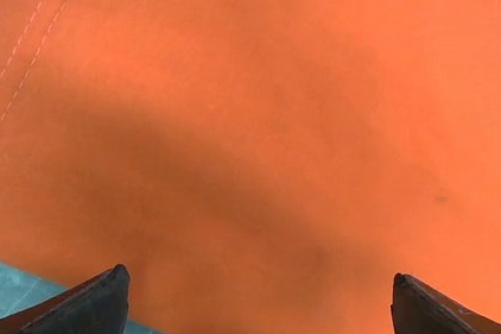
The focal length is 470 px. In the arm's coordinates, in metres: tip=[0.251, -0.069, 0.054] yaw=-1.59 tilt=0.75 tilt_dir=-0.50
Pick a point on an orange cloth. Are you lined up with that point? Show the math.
Orange cloth: at (274, 125)
Going straight down, the gripper lands at: (221, 247)
Gap right in the image ≈ 0.022 m
Gap up in the image ≈ 0.047 m
Image right, in the arm's axes = (cos(yaw), sin(yaw)) = (cos(-1.59), sin(-1.59)) = (-0.019, -1.000)
Image up, in the arm's axes = (-sin(yaw), cos(yaw)) = (1.000, -0.019)
Move = gap right × image right + gap up × image up = 0.022 × (-0.019, -1.000) + 0.047 × (1.000, -0.019) = (0.047, -0.023) m
New position = tip + move = (0.251, -0.069) + (0.047, -0.023) = (0.298, -0.092) m
Distance to move = √(0.047² + (-0.023)²) = 0.052 m
Lined up (within 0.02 m)? 0.052 ≥ 0.02, so no
